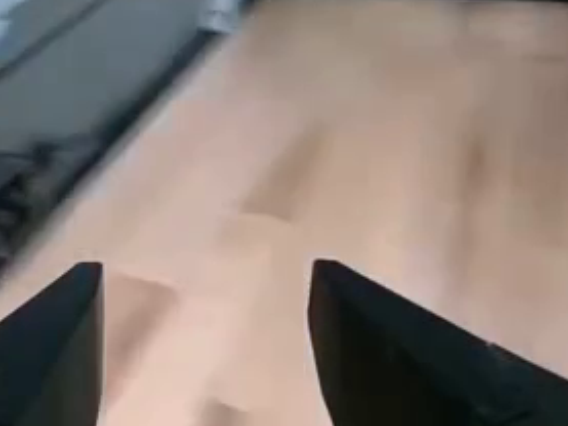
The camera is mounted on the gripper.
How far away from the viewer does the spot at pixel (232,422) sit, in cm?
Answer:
around 28.2 centimetres
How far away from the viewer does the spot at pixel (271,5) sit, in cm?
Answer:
around 64.8 centimetres
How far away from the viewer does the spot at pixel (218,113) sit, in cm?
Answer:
around 48.5 centimetres
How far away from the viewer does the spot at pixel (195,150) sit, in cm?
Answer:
around 44.5 centimetres
